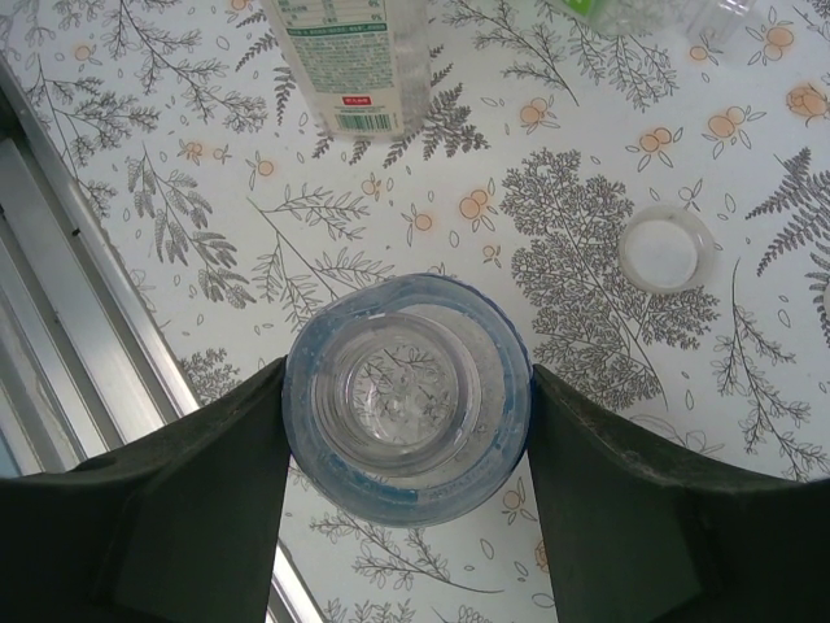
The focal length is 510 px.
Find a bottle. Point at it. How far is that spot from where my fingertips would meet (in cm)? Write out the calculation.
Where the fingertips would meet: pixel (411, 375), depth ≈ 14.9 cm
Bottle: pixel (355, 55), depth ≈ 20.0 cm
Forward = object depth - fingertip depth = 20.0 - 14.9 = 5.1 cm
Right of the fingertips ≈ -2.3 cm
Down from the fingertips ≈ -11.9 cm
Total distance = √(forward² + right² + down²) = √(5.1² + (-2.3)² + (-11.9)²) = 13.1 cm
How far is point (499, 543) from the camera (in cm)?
22.2
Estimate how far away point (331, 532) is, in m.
0.228
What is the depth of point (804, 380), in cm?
22.7
